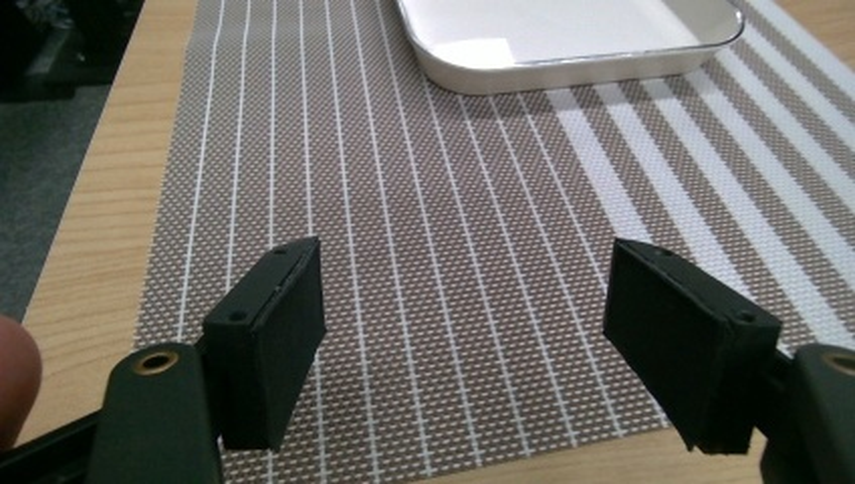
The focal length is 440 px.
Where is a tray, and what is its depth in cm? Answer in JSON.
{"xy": [497, 45], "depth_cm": 20.3}
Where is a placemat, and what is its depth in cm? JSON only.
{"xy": [466, 196], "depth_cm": 15.4}
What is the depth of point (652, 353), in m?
0.08
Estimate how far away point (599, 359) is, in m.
0.12
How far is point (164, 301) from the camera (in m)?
0.13
